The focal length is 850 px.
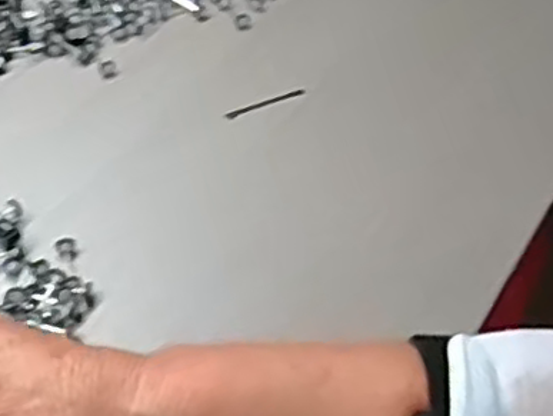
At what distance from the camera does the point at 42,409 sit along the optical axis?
0.267 m

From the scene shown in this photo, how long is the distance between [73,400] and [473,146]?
0.327 m

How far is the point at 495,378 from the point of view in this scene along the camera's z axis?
0.935ft

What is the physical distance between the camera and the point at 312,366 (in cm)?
28.4

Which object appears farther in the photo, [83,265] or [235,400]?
[83,265]

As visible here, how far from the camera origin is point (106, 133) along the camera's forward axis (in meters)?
0.531

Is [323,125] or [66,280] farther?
[323,125]

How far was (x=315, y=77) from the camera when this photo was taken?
56.3cm

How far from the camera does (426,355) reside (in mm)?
296

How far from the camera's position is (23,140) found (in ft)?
1.681

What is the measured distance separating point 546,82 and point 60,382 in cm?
39.7

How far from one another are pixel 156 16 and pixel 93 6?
0.046 metres

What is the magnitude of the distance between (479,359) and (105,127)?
0.317 meters

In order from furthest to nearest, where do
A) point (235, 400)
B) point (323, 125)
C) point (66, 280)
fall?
1. point (323, 125)
2. point (66, 280)
3. point (235, 400)

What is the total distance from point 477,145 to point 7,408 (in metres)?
0.343

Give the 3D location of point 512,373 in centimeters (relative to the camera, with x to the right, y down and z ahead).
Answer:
(7.4, 5.3, 28.6)

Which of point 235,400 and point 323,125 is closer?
point 235,400

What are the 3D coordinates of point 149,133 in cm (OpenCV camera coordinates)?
(-8.1, -4.8, 53.6)

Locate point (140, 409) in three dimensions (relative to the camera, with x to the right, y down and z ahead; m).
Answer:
(-0.044, 0.065, 0.271)

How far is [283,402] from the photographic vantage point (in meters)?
0.276

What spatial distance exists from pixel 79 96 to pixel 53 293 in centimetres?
16.8

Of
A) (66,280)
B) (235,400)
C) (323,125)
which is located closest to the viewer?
(235,400)

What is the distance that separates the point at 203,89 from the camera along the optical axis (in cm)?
56.2
